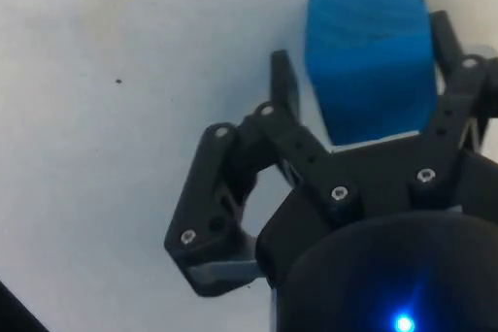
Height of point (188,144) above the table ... 0 millimeters.
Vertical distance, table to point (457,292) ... 179 millimeters.
